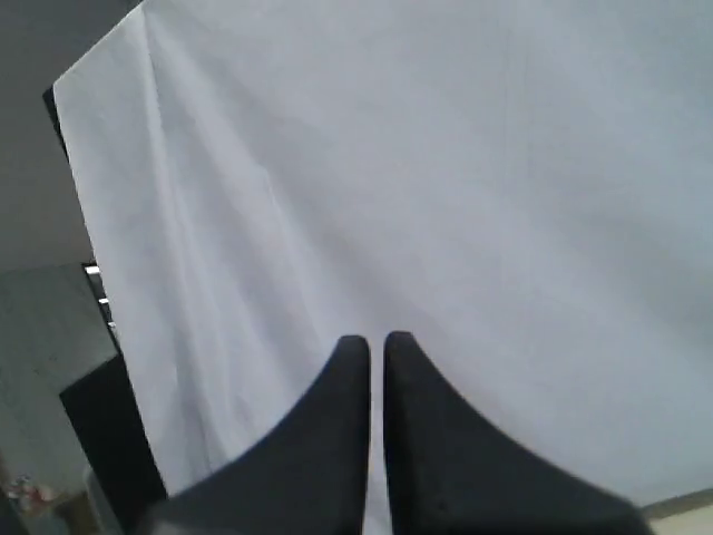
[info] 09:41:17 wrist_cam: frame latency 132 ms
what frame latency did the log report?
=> the log reported a frame latency of 132 ms.
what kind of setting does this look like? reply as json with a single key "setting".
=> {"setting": "indoors"}
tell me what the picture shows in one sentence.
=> a big white sheet of fabric fills most of the view, with two dark gripper fingers at the bottom and part of a grey room on the left.
Please report the distance between the lens and the white curtain at (446,166).
=> 704 mm.
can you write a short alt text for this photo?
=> a tilted view of a large white cloth hanging behind two dark gripper fingers.
